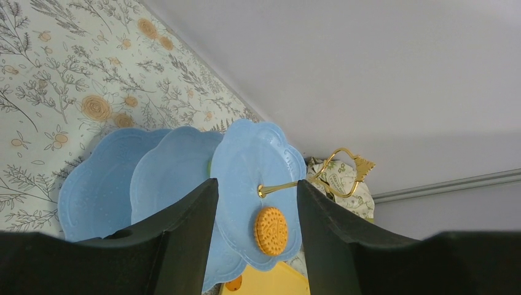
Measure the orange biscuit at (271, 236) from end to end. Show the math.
Actual size ~ 4.7 cm
Edges: (271, 207), (271, 255)
Apparent size = 255 - 207 = 48 px
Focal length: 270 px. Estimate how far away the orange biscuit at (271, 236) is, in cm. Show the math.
Depth = focal length * actual size / apparent size = 270 * 4.7 / 48 = 26.4 cm
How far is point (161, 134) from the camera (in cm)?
42.5
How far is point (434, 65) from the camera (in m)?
0.539
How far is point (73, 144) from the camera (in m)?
0.336
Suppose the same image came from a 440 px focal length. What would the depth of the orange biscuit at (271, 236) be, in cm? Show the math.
Depth = focal length * actual size / apparent size = 440 * 4.7 / 48 = 43.1 cm
